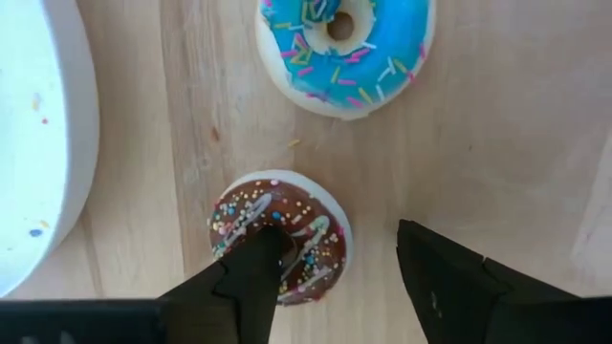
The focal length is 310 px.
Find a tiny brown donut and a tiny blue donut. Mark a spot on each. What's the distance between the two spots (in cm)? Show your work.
Tiny brown donut: at (298, 222), depth ~ 9.3 cm
Tiny blue donut: at (383, 48), depth ~ 7.9 cm
Difference across the image ~ 5.2 cm
Depth difference = 9.3 - 7.9 = 1.4 cm
Straight-line distance = sqrt(difference across the image**2 + depth difference**2) = sqrt(5.2**2 + 1.4**2) = 5.4 cm
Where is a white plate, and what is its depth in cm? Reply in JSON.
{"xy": [39, 143], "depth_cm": 12.6}
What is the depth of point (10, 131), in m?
0.127
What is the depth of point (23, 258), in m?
0.136
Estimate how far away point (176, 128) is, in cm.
11.6
